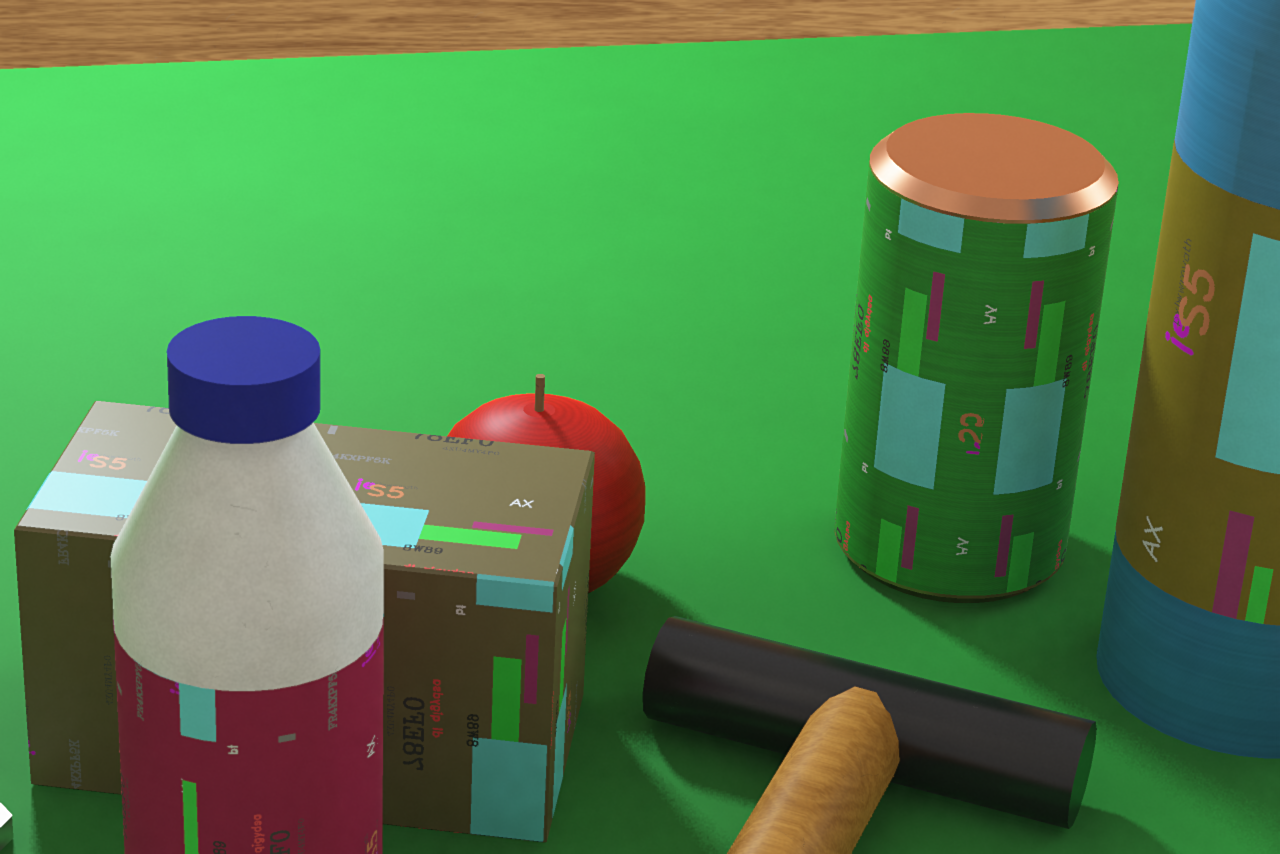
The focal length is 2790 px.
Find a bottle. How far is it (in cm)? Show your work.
Location: (248, 615)
Endpoints: (112, 585), (382, 585)
Apparent span = 382 - 112 = 270 px
True span: about 5.4 cm
Depth = focal length * true span / apparent span = 2790 * 5.4 / 270 = 55.8 cm
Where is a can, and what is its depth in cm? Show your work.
Location: (972, 354)
Endpoints: (952, 602), (999, 115)
Apparent span = sqrt((999 - 952)^2 + (602 - 115)^2) = 489 px
True span: about 13.4 cm
Depth = focal length * true span / apparent span = 2790 * 13.4 / 489 = 76.5 cm
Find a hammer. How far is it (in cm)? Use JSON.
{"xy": [860, 736], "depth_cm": 67.0}
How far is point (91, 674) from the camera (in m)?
0.659
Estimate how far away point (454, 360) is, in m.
0.886
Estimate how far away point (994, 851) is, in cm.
67.3
